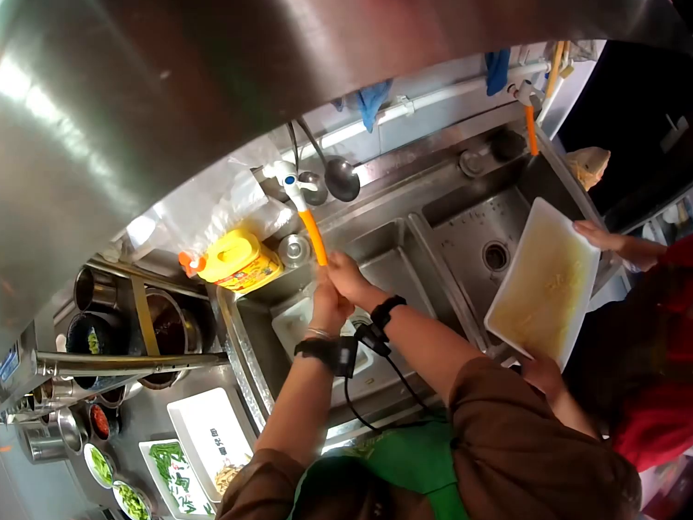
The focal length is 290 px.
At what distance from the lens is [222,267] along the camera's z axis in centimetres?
56.2

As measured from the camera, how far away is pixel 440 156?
2.304ft

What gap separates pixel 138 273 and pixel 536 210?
0.90m

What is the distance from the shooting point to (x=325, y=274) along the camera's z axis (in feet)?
1.80

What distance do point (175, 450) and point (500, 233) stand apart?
4.378ft

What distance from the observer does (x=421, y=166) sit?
0.70 m

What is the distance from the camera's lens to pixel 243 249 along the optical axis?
0.55 metres

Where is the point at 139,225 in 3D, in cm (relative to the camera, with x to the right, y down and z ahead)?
(-33.2, -5.5, 36.8)

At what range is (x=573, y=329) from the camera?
471 mm

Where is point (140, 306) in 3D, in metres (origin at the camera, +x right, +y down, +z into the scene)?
(-0.411, 0.096, 0.458)

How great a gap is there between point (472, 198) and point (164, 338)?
121.5 cm

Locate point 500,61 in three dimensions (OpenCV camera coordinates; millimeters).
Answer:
(310, -379, 390)

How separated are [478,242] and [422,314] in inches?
23.87

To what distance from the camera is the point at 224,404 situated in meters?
0.64

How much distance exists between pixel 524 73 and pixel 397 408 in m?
0.90

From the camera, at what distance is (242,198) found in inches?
18.40

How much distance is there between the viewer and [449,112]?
62.1cm

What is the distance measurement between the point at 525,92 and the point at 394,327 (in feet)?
1.84
